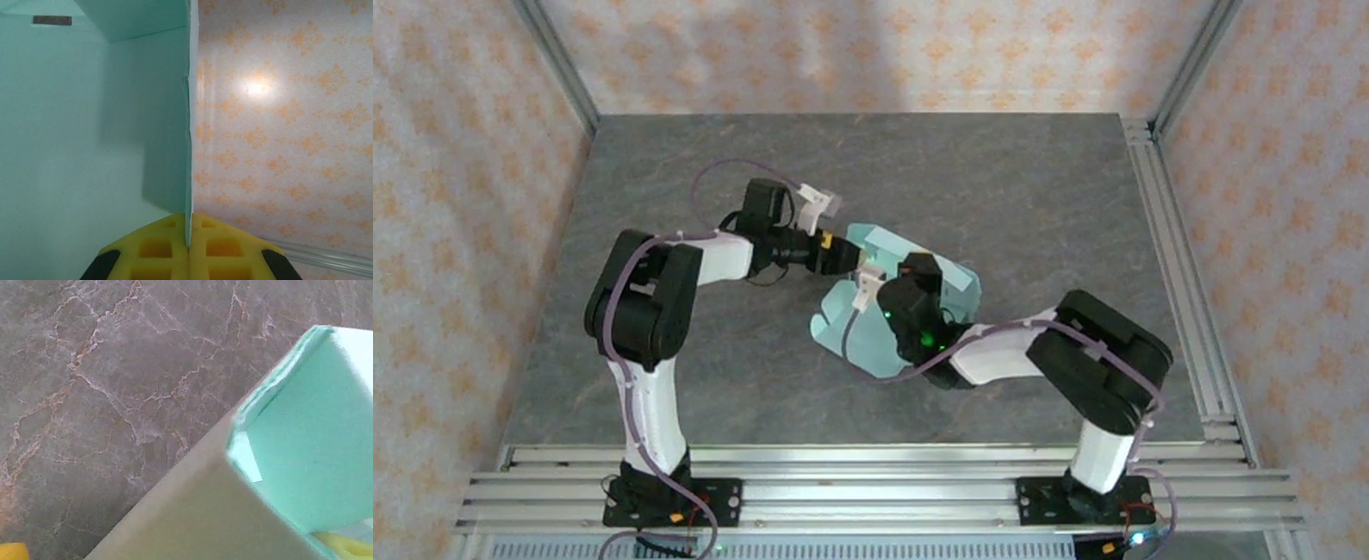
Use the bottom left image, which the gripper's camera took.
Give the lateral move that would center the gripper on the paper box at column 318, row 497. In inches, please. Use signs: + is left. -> -1.2
